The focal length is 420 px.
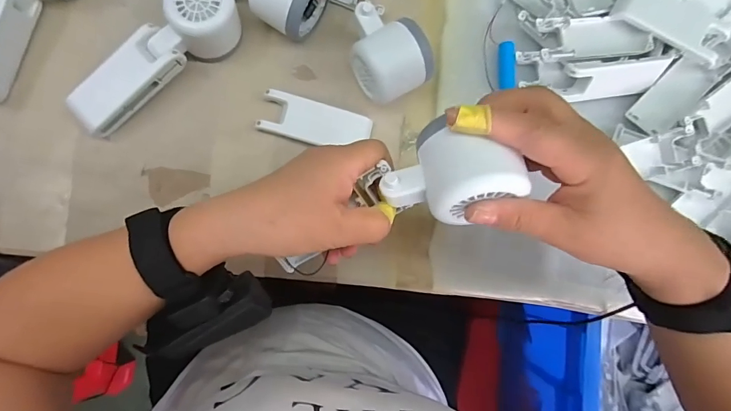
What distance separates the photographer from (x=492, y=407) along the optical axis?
66.0 cm

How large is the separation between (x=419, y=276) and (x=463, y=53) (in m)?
0.220

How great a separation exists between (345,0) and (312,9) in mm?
40

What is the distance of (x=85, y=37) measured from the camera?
0.357 metres

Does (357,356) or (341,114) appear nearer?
(341,114)

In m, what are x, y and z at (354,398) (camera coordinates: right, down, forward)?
(-0.008, 0.128, 0.273)

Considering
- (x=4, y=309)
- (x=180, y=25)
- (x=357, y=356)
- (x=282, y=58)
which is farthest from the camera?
(x=357, y=356)

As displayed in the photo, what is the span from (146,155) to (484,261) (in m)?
0.327

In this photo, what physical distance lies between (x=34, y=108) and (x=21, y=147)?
36 millimetres

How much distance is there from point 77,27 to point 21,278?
0.799 feet

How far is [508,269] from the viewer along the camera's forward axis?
1.327 ft

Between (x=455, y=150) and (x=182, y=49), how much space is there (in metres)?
0.260

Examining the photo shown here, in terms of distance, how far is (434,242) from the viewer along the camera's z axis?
400 millimetres

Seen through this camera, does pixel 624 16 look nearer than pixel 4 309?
No

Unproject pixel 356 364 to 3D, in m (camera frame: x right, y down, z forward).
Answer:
(-0.010, 0.162, 0.420)

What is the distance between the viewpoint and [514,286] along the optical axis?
1.331 feet

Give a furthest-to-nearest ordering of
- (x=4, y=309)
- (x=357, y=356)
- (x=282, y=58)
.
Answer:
1. (x=357, y=356)
2. (x=282, y=58)
3. (x=4, y=309)

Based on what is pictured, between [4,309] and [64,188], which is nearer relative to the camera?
[4,309]

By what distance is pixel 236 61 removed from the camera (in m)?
0.385

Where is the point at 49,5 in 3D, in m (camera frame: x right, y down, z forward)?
(-0.284, -0.179, 0.356)

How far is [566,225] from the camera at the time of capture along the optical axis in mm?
241

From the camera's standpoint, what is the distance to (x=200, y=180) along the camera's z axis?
369 mm

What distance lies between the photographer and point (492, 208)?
0.241m
